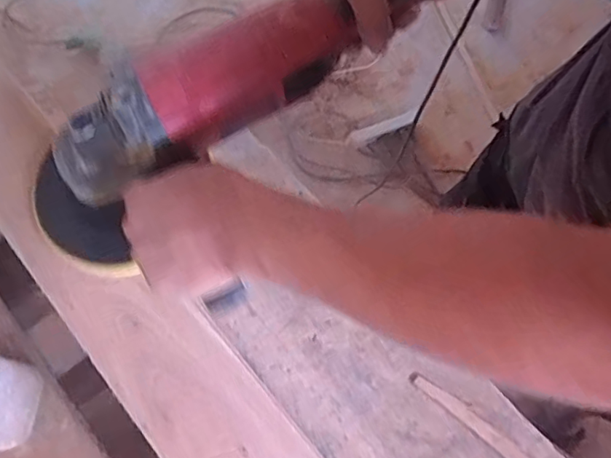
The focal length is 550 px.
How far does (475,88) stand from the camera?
1.57 m

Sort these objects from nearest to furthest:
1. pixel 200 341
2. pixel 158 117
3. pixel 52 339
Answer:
pixel 158 117 → pixel 200 341 → pixel 52 339

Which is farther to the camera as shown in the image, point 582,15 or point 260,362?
point 582,15

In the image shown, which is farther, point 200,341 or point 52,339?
point 52,339

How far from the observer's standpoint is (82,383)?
92.6cm

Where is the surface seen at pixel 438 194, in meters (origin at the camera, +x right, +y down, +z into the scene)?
(0.350, -0.095, 1.476)

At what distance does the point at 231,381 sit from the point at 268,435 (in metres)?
0.05

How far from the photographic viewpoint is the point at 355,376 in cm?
63.4

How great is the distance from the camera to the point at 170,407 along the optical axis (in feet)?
1.53

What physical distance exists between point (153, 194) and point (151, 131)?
0.169 feet

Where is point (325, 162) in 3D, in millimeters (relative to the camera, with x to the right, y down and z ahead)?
(53, -189, 1536)

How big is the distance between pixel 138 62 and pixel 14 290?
37.53 inches

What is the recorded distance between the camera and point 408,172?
146.5 cm

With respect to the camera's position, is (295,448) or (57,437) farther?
(57,437)

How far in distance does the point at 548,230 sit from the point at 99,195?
0.34 m

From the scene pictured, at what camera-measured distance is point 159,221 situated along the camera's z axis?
0.39 m

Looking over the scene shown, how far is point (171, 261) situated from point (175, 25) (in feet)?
4.94

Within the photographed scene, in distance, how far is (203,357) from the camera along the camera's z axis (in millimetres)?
478

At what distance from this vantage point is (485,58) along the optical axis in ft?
5.61

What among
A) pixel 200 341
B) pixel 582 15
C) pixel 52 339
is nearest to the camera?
pixel 200 341

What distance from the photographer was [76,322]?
0.49 meters

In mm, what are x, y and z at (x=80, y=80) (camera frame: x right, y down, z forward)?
(-665, -439, 1567)

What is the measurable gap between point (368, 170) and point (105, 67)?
2.758ft
